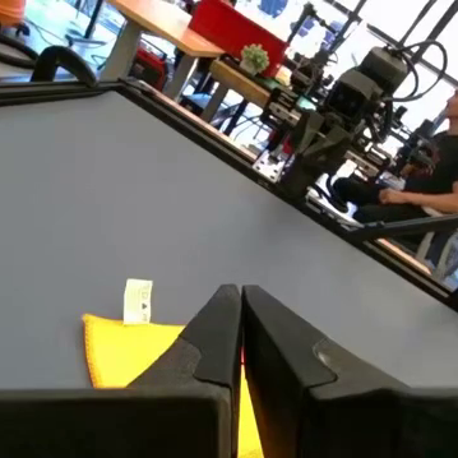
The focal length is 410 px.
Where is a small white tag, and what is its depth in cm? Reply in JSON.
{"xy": [139, 287], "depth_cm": 30.7}
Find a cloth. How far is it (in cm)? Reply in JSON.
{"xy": [123, 346], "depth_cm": 26.9}
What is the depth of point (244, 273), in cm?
43.4
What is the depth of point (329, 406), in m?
0.051
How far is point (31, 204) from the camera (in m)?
0.345
